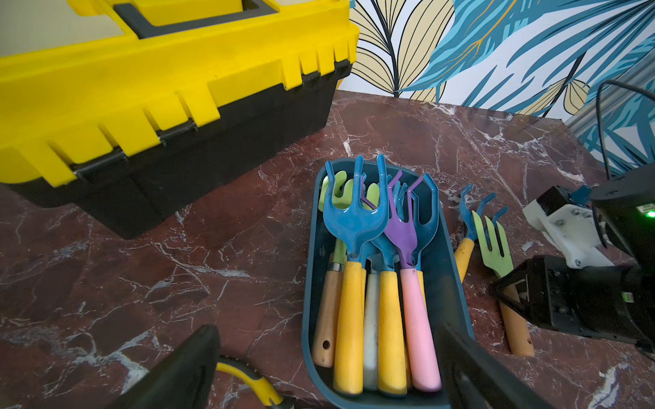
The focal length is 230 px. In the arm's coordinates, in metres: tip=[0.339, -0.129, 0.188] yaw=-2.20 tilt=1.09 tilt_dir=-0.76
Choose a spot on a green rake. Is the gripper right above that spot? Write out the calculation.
Green rake: pixel (494, 244)
Going straight down, the gripper lands at: (287, 356)
Gap right in the image: about 0.291 m
Gap up in the image: about 0.132 m
Image right, in the arm's axes = (cos(yaw), sin(yaw)) = (cos(-2.20), sin(-2.20)) = (-0.589, -0.808)
Image up, in the arm's axes = (-sin(yaw), cos(yaw)) = (0.808, -0.589)
Move = gap right * image right + gap up * image up = 0.291 * (-0.589, -0.808) + 0.132 * (0.808, -0.589) = (-0.065, -0.313) m
Target = tip + move = (0.339, -0.129) + (-0.065, -0.313) = (0.274, -0.442) m
Length of the move = sqrt((-0.065)^2 + (-0.313)^2) = 0.320 m
Lined up (within 0.02 m)? 0.320 >= 0.02, so no
